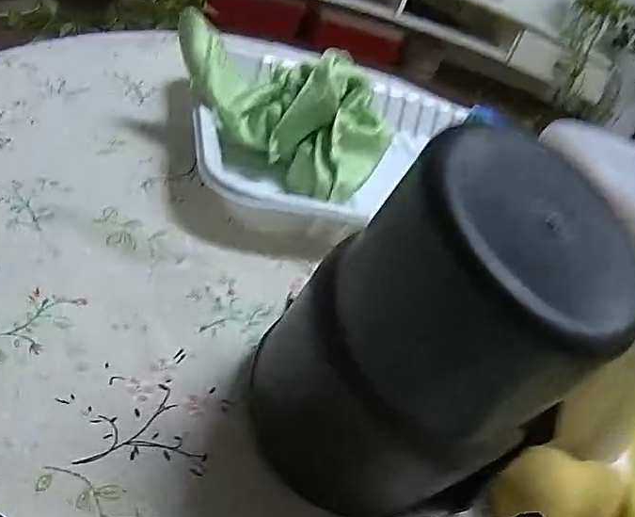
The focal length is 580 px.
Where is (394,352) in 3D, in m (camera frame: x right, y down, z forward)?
(0.019, 0.022, 0.137)

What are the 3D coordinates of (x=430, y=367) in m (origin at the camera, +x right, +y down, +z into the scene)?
(0.027, 0.025, 0.132)

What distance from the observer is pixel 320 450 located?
0.17 m

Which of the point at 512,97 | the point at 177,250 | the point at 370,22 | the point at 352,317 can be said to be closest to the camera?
the point at 352,317

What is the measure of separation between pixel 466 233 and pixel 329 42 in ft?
6.88

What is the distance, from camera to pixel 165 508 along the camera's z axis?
16.2 centimetres

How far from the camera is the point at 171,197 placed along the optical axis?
0.28 metres

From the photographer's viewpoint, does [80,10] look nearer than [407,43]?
Yes

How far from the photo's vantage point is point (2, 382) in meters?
0.17

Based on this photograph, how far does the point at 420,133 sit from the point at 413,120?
1.2cm

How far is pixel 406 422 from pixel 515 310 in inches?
1.93

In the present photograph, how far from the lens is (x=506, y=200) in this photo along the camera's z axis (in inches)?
4.99

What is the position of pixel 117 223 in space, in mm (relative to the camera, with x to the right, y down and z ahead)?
(-91, -18, 255)

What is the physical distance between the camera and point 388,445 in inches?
6.00

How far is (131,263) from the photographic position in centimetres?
23.9

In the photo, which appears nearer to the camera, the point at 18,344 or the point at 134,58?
the point at 18,344

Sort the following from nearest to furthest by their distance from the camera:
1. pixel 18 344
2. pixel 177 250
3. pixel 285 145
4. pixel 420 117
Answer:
pixel 18 344 < pixel 177 250 < pixel 285 145 < pixel 420 117

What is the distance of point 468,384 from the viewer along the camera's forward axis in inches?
5.08

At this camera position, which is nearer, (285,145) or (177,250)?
(177,250)

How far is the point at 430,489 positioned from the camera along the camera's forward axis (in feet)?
0.57

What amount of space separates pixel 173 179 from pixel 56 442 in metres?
0.17

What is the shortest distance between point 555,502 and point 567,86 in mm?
2367

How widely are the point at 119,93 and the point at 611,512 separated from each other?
358 mm
